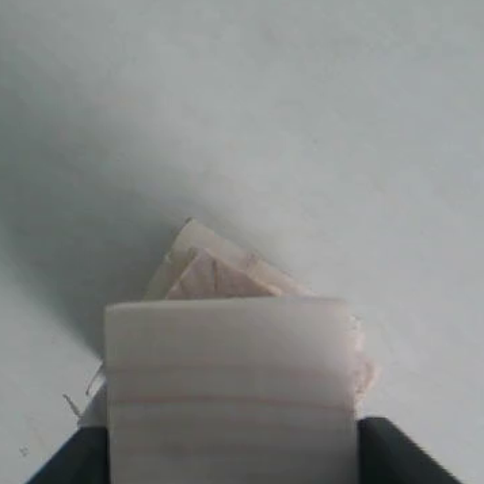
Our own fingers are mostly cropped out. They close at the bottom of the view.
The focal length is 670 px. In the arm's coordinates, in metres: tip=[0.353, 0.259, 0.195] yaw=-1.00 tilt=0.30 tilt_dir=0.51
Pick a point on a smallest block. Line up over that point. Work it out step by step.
Smallest block: pixel (231, 407)
Spot straight below the gripper: (231, 474)
Gap right in the picture ≈ -0.001 m
Gap up in the picture ≈ 0.014 m
Picture right, in the arm's axes = (cos(yaw), sin(yaw)) = (cos(-1.00), sin(-1.00)) = (0.540, -0.841)
Picture up, in the arm's axes = (-sin(yaw), cos(yaw)) = (0.841, 0.540)
Move = gap right × picture right + gap up × picture up = -0.001 × (0.540, -0.841) + 0.014 × (0.841, 0.540) = (0.011, 0.008) m
Target = tip + move = (0.353, 0.259) + (0.011, 0.008) = (0.364, 0.267) m
Distance to move = √(0.011² + 0.008²) = 0.014 m
Lined up to begin with (within 0.02 m)? 0.014 < 0.02, so yes
